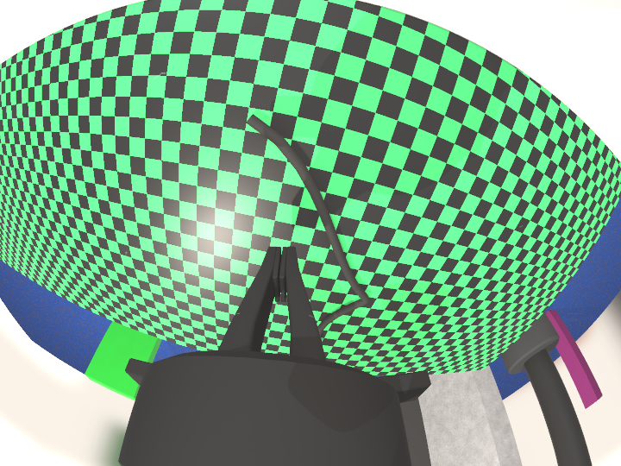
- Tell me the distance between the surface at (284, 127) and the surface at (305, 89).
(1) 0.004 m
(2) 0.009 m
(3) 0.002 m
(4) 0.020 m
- 4
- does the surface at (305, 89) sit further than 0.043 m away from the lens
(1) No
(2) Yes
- 2
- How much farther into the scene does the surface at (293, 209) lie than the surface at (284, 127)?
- 0.023 m
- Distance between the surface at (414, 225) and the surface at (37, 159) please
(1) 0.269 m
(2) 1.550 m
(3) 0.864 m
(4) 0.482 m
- 1
